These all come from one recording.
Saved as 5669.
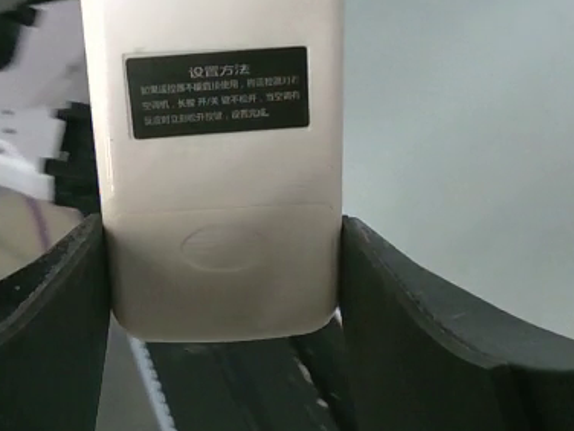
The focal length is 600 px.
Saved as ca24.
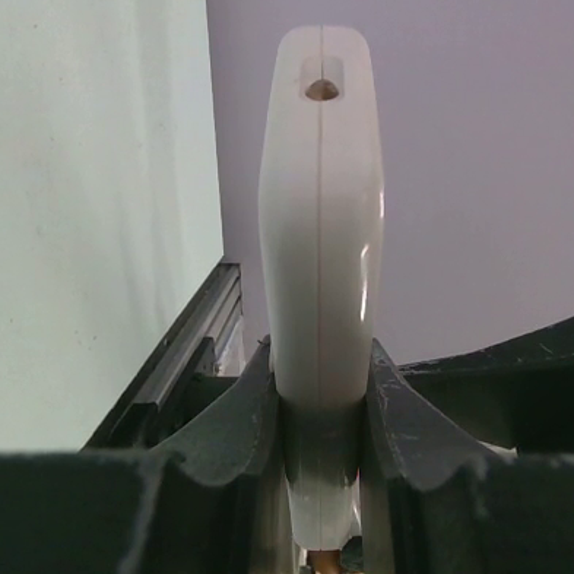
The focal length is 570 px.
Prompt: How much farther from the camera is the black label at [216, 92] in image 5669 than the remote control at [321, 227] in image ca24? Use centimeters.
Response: 5 centimeters.

